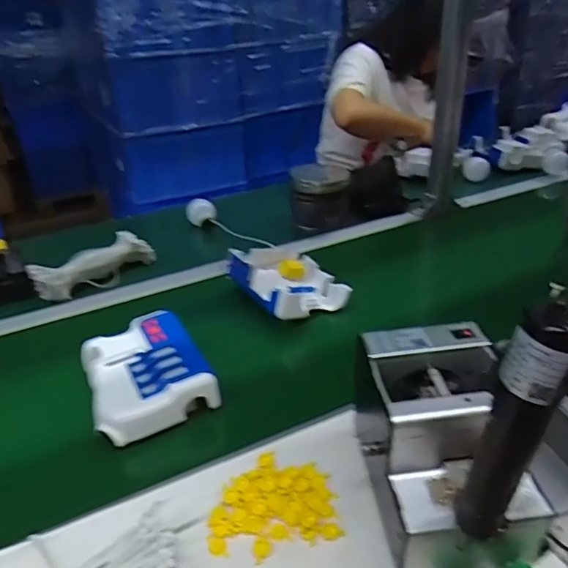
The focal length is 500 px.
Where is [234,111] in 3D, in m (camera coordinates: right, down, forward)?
(-0.193, -0.672, 1.938)

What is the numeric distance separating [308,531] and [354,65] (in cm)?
115.0

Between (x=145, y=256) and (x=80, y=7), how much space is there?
1.18 meters

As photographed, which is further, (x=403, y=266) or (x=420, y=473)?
(x=403, y=266)

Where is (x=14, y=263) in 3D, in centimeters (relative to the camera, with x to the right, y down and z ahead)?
(-48.0, -3.7, 88.4)

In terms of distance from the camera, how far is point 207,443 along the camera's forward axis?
0.61m

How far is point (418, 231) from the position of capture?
1.11m

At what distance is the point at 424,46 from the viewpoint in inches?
48.76

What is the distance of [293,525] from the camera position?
490 millimetres

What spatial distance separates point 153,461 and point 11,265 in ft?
1.64

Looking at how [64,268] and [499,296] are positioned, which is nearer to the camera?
[64,268]

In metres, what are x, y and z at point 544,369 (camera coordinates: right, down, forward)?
(0.155, 0.051, 0.295)

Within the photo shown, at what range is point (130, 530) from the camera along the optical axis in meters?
0.47

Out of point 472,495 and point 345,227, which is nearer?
point 472,495

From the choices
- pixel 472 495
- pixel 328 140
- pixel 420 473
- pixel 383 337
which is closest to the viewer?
pixel 472 495

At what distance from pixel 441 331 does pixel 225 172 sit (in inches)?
67.06

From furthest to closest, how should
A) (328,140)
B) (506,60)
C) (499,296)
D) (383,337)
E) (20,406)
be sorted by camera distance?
(506,60)
(328,140)
(499,296)
(20,406)
(383,337)

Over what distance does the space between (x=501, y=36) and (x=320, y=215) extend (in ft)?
5.24

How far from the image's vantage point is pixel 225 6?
182.9 cm

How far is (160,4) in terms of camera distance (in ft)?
5.54

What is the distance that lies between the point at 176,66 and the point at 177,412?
1.59 meters

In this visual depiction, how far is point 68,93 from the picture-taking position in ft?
8.15

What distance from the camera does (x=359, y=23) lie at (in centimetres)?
210.5
